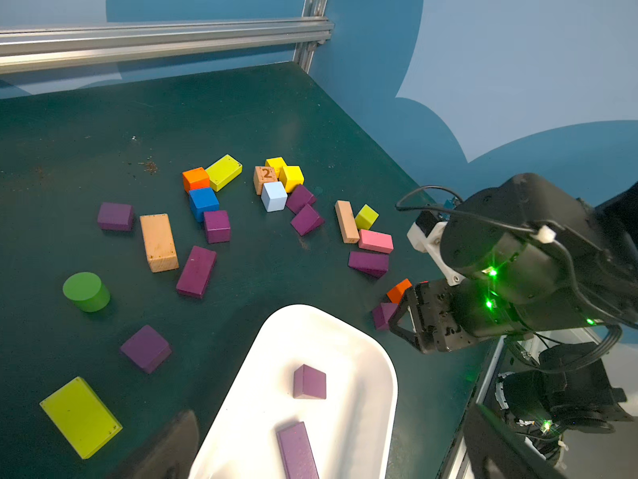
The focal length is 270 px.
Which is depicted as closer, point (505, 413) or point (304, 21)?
point (505, 413)

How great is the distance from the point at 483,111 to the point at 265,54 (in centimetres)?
46.7

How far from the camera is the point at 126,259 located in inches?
12.64

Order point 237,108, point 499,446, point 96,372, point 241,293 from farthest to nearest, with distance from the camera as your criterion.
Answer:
1. point 237,108
2. point 241,293
3. point 96,372
4. point 499,446

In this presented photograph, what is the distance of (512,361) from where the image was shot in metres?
0.424

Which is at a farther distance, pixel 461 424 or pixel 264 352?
pixel 461 424

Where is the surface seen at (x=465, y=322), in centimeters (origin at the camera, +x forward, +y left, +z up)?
(24.3, -13.9, -7.4)

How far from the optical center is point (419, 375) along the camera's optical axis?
36.7cm

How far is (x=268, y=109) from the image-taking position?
55.6cm

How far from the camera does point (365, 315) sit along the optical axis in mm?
387

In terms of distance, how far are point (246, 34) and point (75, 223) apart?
410mm

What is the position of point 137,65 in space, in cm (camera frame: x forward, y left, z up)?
(46.6, 29.1, 26.1)

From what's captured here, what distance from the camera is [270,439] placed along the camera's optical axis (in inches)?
10.72

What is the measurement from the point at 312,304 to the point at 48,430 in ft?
0.891

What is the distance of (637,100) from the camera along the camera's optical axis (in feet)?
1.226

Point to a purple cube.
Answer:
(383, 316)

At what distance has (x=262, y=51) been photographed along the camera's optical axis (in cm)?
61.7

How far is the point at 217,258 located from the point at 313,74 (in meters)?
0.558
